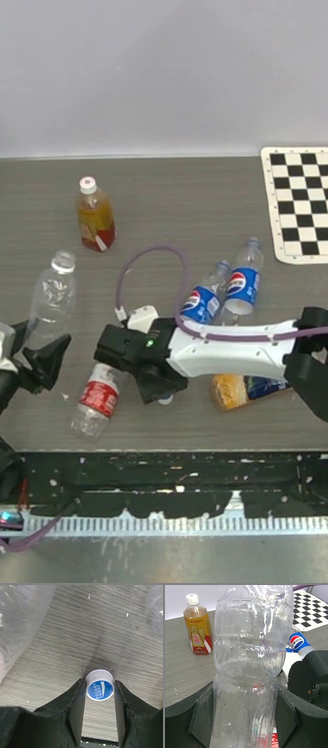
Let me know the depth of the blue-topped cap seen at (x=100, y=690). Say it as you would aloud. fourteen centimetres
What is the direct line distance between the blue-topped cap seen at (x=100, y=690) and the surface at (x=113, y=609)? Say it as you would aloud. seven centimetres
Judging by depth only, is the surface at (x=80, y=721) nearer to the viewer than the surface at (x=49, y=707)? Answer yes or no. no
